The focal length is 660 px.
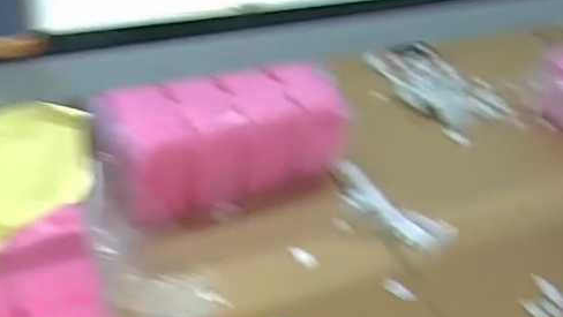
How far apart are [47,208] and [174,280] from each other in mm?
426

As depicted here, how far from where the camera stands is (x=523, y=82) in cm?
105.9

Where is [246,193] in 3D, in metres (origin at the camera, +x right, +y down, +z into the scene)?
(-0.048, 0.047, 0.900)

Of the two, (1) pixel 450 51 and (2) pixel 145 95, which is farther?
(1) pixel 450 51

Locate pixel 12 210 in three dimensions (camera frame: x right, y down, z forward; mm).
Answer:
(-163, 32, 392)

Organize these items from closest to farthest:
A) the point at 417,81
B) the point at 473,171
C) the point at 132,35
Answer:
the point at 132,35, the point at 473,171, the point at 417,81

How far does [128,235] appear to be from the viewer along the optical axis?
0.89 meters

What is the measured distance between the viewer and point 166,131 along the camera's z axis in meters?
0.82

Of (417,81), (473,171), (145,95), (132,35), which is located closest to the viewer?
(132,35)

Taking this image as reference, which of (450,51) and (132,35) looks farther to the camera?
(450,51)

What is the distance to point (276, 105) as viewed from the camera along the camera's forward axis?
85.1cm

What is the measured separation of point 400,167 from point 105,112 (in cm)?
45.6

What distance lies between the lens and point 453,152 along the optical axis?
3.249 feet

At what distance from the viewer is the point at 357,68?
113.2 centimetres

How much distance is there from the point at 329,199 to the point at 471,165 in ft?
0.69

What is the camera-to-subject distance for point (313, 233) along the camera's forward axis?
0.87 meters

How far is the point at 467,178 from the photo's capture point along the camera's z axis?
97.6 cm

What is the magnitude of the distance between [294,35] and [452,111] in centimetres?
67.8

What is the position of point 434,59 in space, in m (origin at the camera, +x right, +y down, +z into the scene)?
(0.254, -0.166, 1.133)

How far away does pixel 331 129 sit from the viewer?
0.91 m

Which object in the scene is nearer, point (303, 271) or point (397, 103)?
point (303, 271)

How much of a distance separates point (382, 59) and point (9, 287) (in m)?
0.73
